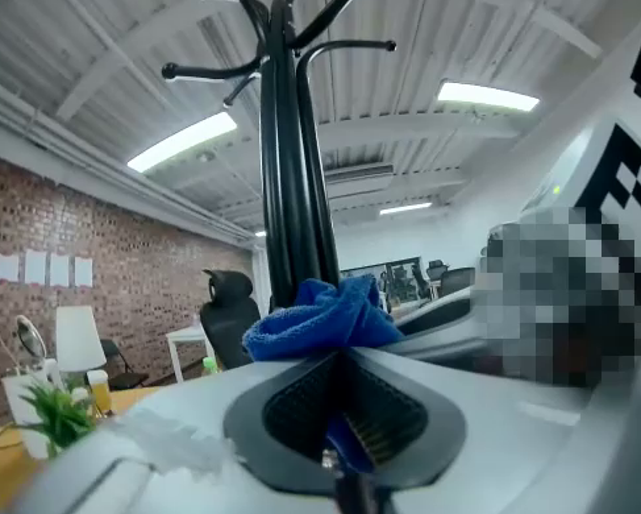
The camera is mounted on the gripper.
Input: does point (196, 210) sit closer to the lens than point (420, 132) does
(yes/no)
Output: no
Input: Is point (209, 233) more distant from the camera than 7 m? (yes/no)
Output: no
Input: Order point (162, 247) and point (354, 96) by distance to the camera: which is closest?
Output: point (354, 96)
Input: In this image, which is closer: point (425, 204) or point (173, 255)?
Output: It looks like point (173, 255) is nearer.
